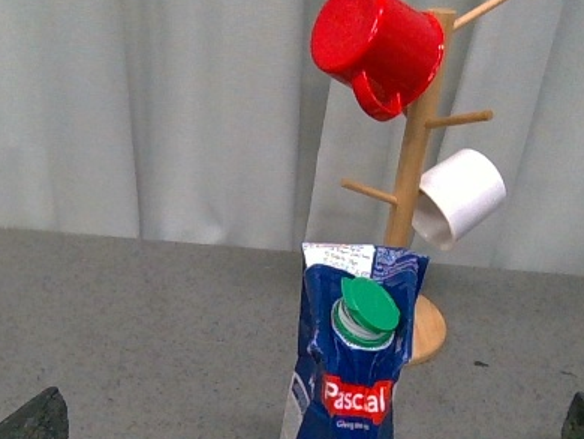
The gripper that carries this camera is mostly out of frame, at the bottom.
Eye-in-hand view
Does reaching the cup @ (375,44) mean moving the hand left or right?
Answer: Right
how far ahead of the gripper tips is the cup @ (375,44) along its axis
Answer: 347 mm
